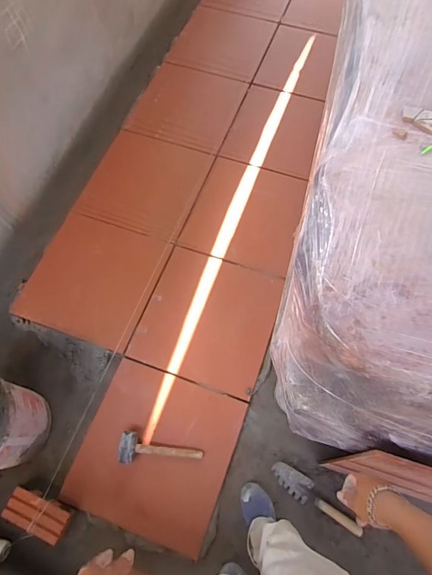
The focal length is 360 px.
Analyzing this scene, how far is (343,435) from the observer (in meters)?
0.93

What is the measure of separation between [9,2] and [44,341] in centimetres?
117.4

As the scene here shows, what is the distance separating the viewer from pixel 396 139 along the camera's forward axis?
2.720 feet

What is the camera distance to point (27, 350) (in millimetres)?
1426

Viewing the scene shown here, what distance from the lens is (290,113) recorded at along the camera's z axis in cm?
181.8

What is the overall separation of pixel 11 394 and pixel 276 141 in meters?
1.54

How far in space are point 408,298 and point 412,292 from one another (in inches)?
0.67

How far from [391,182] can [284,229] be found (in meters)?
0.78

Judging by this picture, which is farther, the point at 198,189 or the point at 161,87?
the point at 161,87

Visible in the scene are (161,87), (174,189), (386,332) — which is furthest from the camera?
(161,87)

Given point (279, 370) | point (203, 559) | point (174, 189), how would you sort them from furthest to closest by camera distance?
point (174, 189) > point (203, 559) > point (279, 370)

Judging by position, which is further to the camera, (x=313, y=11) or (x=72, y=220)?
(x=313, y=11)

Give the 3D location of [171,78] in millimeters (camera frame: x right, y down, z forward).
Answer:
(-236, -1108, 1917)

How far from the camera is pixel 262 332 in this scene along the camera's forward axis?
1407 millimetres

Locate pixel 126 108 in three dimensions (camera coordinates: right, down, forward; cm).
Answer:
(-49.4, -99.2, 200.7)

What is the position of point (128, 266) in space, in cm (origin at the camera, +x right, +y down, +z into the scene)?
(-36.2, -8.7, 150.7)

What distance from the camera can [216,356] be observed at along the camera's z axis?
140.2cm

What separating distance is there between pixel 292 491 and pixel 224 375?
451mm

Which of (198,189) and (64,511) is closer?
(64,511)

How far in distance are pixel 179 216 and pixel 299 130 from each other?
2.483 ft

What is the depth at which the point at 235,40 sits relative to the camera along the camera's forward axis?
6.781ft

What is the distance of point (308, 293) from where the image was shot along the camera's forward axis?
0.72m

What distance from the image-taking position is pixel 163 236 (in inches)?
61.32
